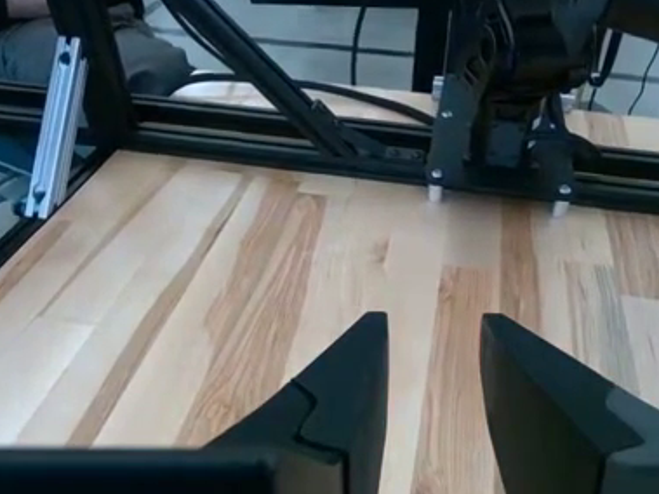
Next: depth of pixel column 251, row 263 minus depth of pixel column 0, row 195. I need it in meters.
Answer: approx. -0.819m
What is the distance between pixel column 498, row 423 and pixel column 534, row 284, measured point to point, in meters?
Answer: approx. 0.341m
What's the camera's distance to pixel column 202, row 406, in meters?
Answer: approx. 0.342m
